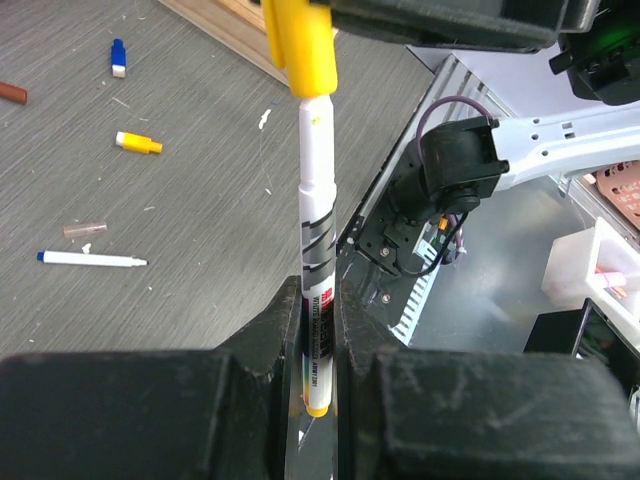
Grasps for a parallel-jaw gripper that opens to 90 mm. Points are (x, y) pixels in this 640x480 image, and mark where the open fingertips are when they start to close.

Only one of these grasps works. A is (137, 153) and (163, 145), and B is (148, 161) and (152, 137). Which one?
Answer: B

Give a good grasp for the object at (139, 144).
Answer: [[136, 161], [142, 131]]

